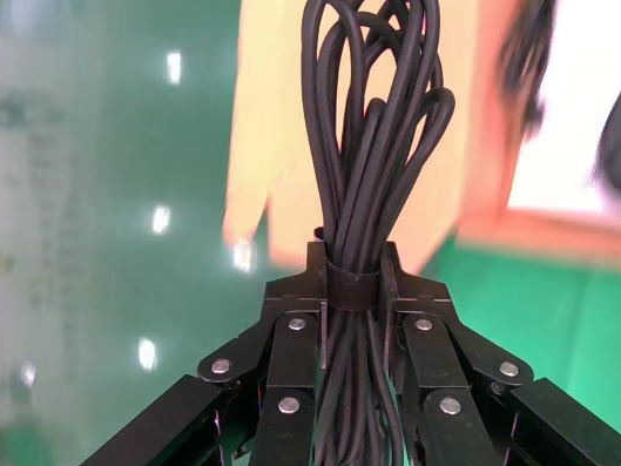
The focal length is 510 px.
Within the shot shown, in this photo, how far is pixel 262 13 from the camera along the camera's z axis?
47.2 cm

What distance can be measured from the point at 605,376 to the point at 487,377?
0.251m

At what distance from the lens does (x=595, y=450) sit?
0.085m

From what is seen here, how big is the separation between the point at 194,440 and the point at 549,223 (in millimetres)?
290

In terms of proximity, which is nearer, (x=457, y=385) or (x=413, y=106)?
(x=457, y=385)

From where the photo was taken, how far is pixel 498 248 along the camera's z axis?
1.153 feet

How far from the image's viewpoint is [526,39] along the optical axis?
32.6 centimetres

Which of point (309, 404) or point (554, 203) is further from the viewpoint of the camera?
point (554, 203)

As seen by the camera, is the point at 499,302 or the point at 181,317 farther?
the point at 181,317

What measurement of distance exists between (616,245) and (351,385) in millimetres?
222

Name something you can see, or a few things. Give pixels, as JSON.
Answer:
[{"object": "coiled black data cable", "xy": [369, 115]}]

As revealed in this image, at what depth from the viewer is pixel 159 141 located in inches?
27.17

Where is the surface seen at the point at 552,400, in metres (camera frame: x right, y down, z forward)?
(0.047, 0.033, 0.097)

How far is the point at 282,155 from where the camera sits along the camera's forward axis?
1.490ft

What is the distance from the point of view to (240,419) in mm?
107

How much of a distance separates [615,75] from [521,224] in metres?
0.103

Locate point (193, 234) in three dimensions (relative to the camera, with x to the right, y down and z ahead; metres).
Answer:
(-0.143, 0.002, 0.631)

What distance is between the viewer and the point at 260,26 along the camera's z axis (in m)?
0.474
